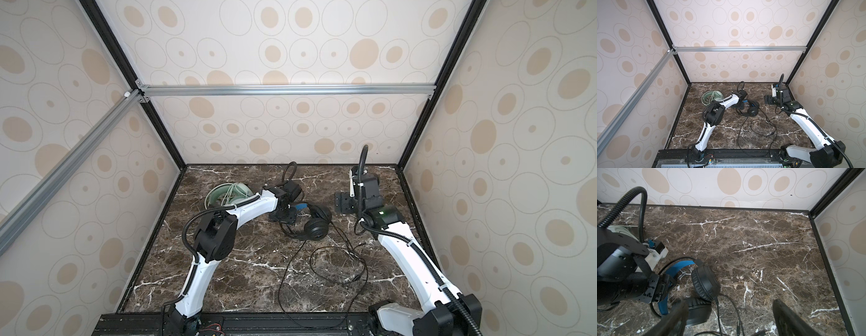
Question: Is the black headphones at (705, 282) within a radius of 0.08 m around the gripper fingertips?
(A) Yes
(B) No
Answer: (B)

